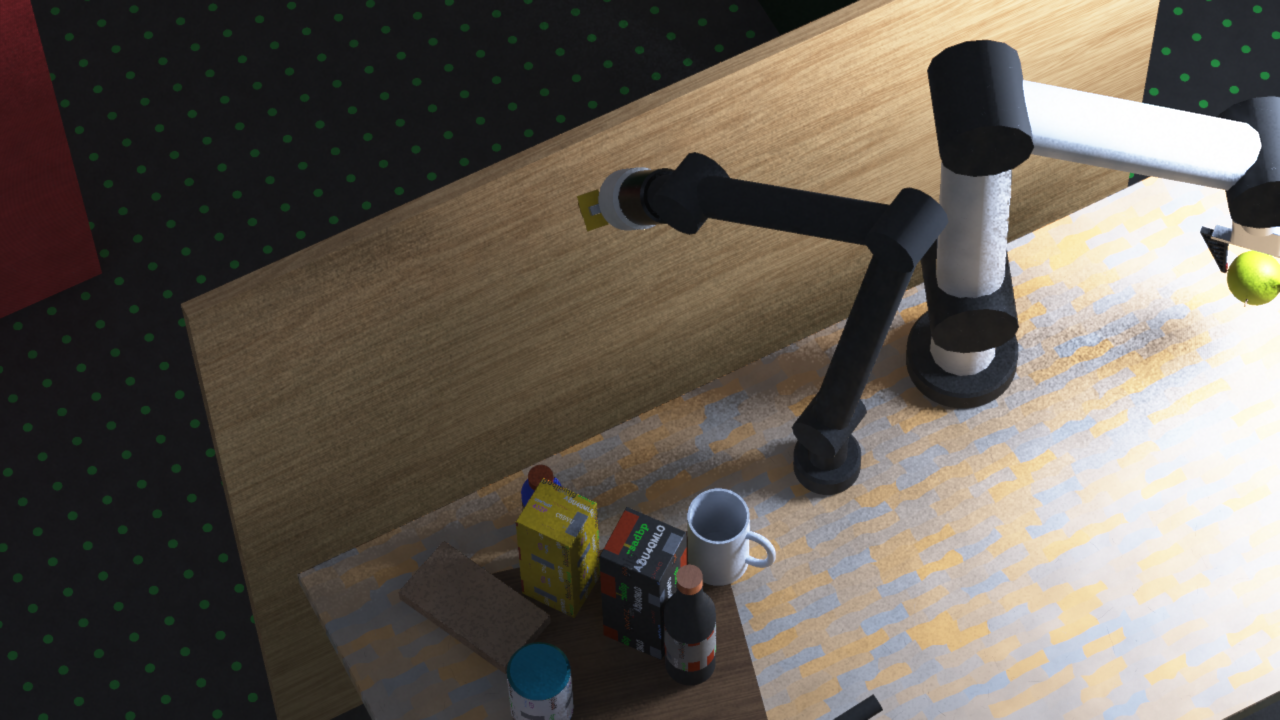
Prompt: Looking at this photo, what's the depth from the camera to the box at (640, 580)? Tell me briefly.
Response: Close to 14.9 feet.

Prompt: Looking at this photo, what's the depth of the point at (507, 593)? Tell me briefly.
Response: Close to 15.6 feet.

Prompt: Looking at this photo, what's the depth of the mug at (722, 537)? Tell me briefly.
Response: Close to 15.7 feet.

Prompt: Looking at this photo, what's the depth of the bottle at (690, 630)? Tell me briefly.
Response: Close to 15.0 feet.

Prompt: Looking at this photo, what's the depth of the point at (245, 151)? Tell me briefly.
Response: Close to 20.2 feet.

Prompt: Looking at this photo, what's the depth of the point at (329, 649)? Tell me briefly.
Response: Close to 18.0 feet.

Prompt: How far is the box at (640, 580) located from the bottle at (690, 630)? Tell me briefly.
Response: approx 0.3 feet

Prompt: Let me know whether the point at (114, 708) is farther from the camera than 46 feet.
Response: No.

